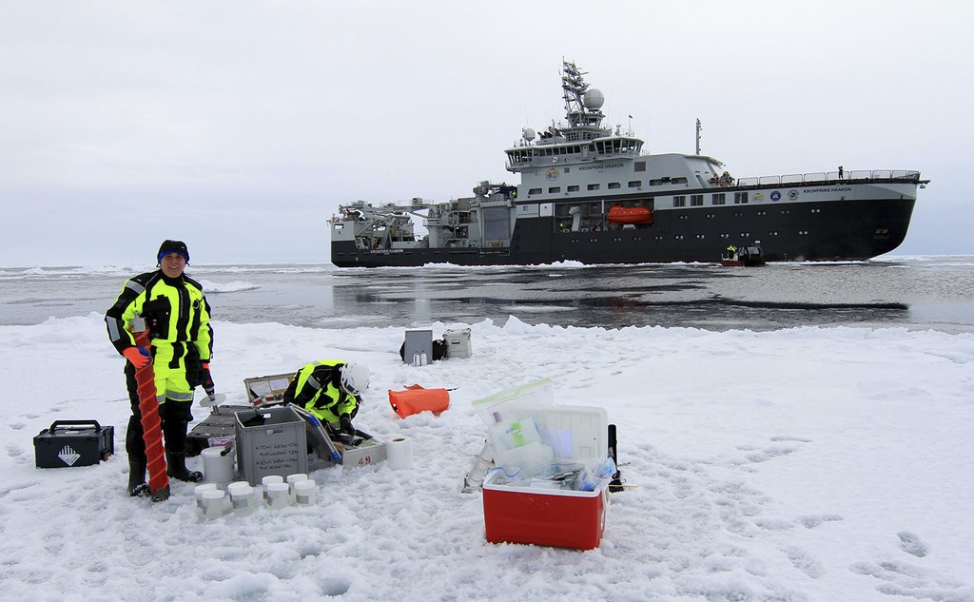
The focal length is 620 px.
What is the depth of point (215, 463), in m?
3.834
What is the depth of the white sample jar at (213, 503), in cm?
334.0
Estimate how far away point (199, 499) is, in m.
3.400
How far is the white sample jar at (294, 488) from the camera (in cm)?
355.9
